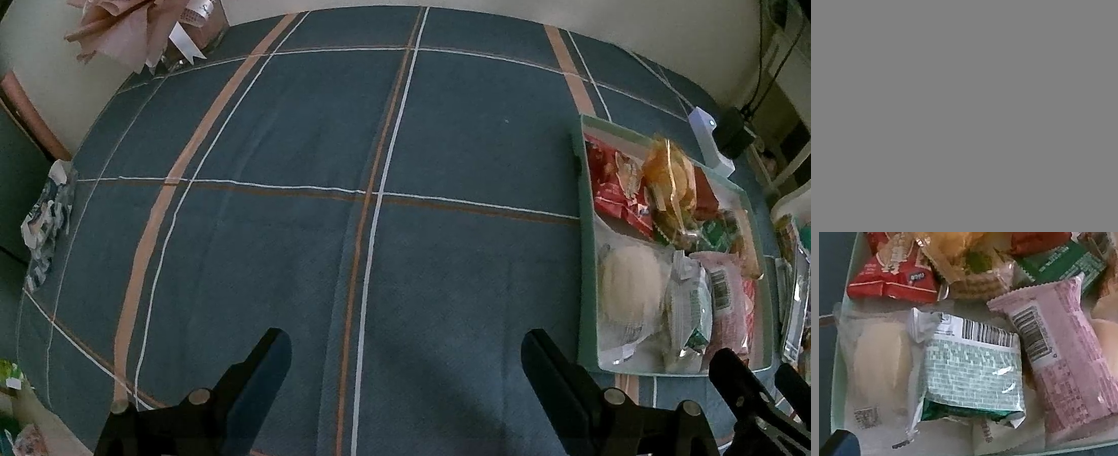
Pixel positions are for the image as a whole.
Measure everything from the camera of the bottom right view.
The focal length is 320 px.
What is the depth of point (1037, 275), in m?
0.23
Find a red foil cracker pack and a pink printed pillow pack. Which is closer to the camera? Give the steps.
Red foil cracker pack: at (893, 264), depth ≈ 22.8 cm
Pink printed pillow pack: at (1067, 358), depth ≈ 17.6 cm
Comparison: 17.6 < 22.8
Answer: pink printed pillow pack
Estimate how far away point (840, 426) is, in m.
0.20
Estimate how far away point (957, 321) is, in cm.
17.9
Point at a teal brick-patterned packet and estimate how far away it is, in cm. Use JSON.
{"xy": [973, 379], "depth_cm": 17.0}
